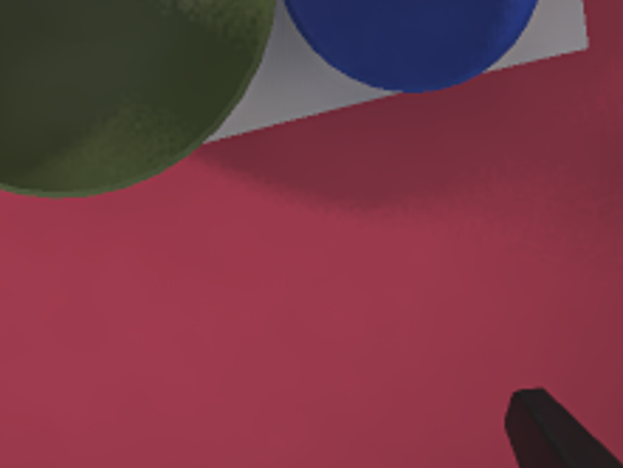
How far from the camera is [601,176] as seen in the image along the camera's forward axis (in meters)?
0.371

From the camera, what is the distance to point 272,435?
0.437 meters

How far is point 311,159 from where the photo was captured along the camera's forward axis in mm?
349

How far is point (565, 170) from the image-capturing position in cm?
36.7

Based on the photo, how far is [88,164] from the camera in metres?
0.287

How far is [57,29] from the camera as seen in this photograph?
30.0 cm

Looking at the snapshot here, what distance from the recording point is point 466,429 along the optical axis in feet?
1.484

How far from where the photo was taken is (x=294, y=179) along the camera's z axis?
354 millimetres
